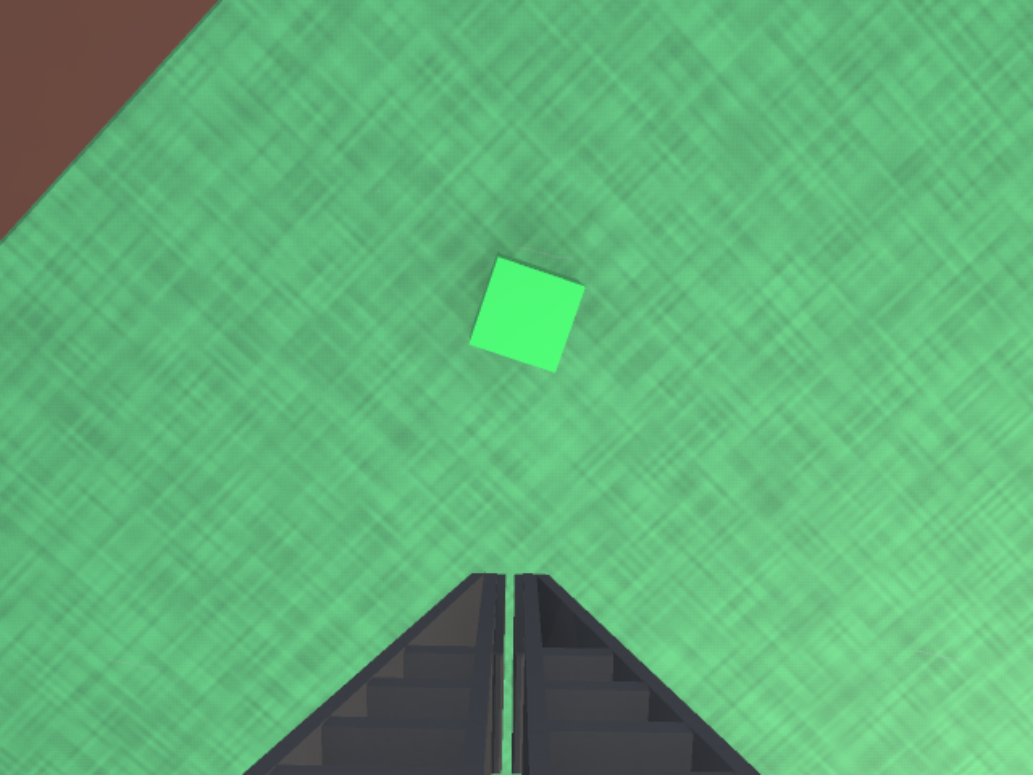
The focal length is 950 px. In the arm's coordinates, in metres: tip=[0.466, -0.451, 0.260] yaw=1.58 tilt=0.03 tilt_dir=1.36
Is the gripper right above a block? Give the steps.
Block: pixel (526, 312)
Where the gripper would land: (494, 333)
Error right in the picture ~ 0.013 m
Error up in the picture ~ 0.009 m
Picture right, in the arm's axes = (cos(yaw), sin(yaw)) = (cos(1.58), sin(1.58)) = (-0.009, 1.000)
Picture up, in the arm's axes = (-sin(yaw), cos(yaw)) = (-1.000, -0.009)
Move = error right * picture right + error up * picture up = 0.013 * (-0.009, 1.000) + 0.009 * (-1.000, -0.009) = (-0.009, 0.013) m
Target = tip + move = (0.466, -0.451) + (-0.009, 0.013) = (0.457, -0.438) m
Distance to move = sqrt((-0.009)**2 + 0.013**2) = 0.016 m
Lined up (within 0.02 m)? 0.016 < 0.02, so yes
